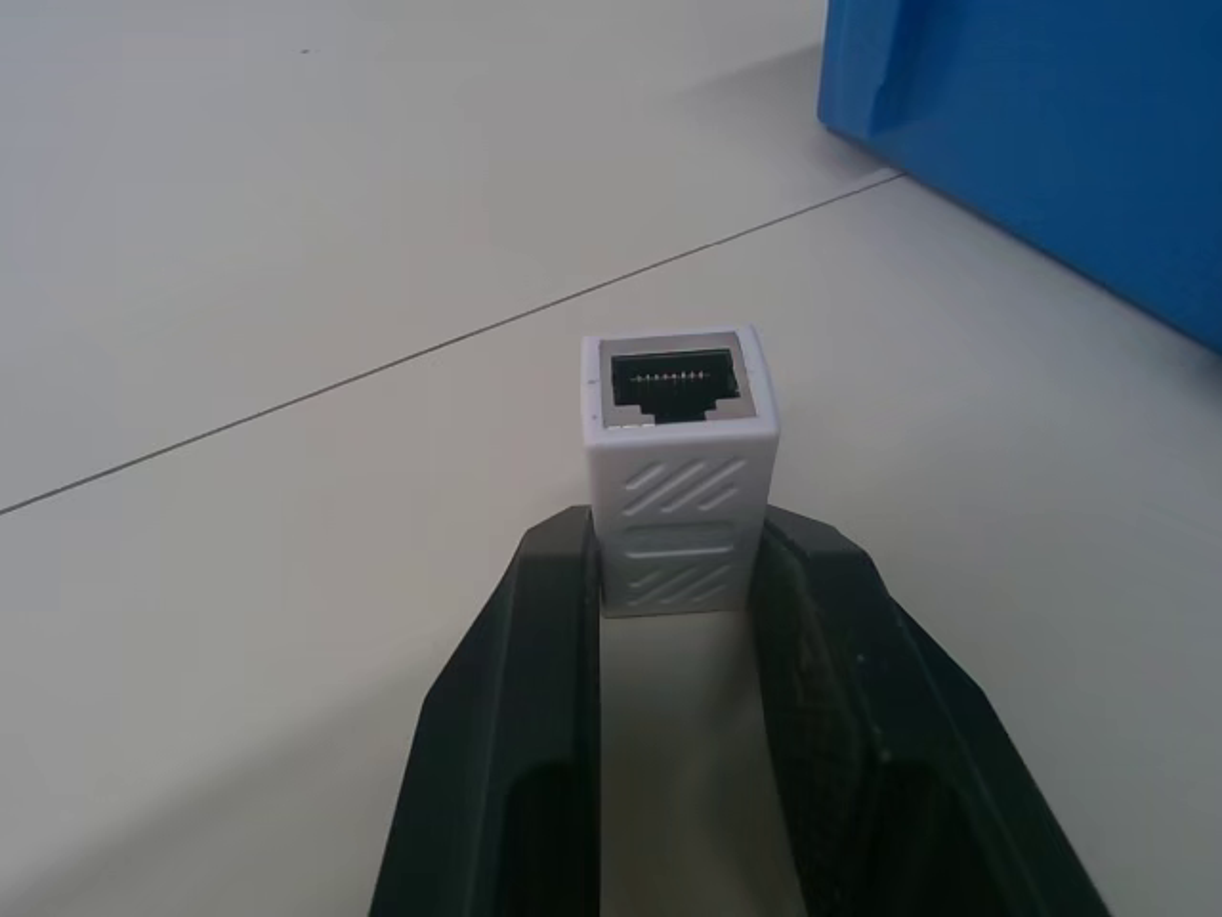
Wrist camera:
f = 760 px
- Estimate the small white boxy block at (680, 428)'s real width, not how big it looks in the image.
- 19 mm
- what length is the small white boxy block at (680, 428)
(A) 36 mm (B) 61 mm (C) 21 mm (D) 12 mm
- A
